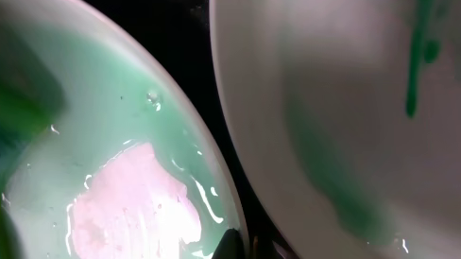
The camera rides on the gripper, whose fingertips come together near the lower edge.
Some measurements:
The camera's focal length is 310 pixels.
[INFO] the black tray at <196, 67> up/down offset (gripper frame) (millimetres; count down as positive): -52
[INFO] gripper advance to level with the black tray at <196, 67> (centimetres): 2.8
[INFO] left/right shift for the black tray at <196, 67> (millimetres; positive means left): 14
